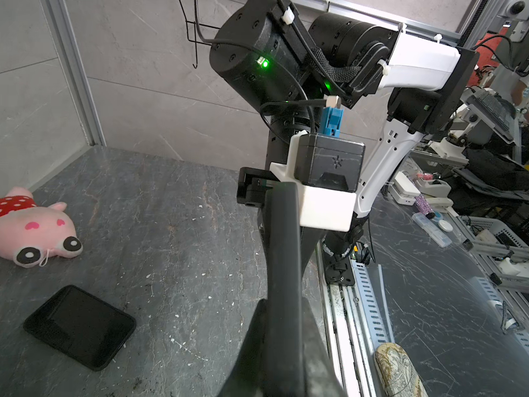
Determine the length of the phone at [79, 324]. 14.9 centimetres.
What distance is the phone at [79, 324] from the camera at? 36.0 centimetres.
